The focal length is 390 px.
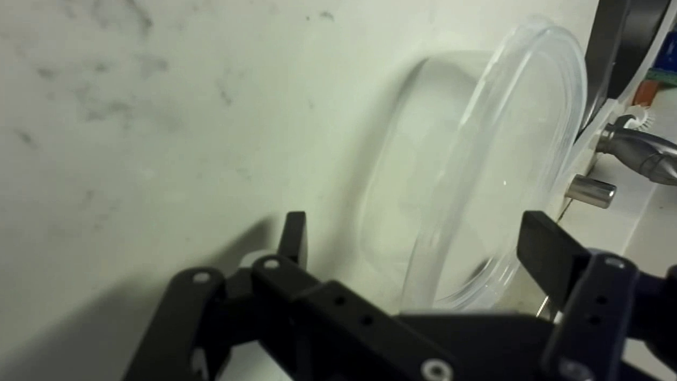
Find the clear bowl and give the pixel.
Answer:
(457, 169)

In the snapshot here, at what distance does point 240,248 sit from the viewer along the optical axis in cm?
15.6

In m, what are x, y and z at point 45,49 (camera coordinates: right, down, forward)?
(-0.067, -0.032, 0.091)

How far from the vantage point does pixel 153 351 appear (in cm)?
8.3

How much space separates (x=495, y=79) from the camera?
0.515ft

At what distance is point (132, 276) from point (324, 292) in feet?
0.232

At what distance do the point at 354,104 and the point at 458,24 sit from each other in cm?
9.0

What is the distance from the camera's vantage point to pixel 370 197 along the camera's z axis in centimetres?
21.2

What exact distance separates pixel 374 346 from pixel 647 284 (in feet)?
0.299

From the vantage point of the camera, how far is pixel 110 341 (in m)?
0.129

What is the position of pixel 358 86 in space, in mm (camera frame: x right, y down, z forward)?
(9, -46, 174)

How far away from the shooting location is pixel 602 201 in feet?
2.078

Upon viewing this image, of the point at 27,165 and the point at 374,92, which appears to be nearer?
the point at 27,165

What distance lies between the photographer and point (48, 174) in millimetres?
100

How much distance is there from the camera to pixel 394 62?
0.612 feet

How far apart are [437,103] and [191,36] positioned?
15.2cm

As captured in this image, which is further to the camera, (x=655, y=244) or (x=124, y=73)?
(x=655, y=244)

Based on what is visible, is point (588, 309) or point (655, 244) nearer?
point (588, 309)
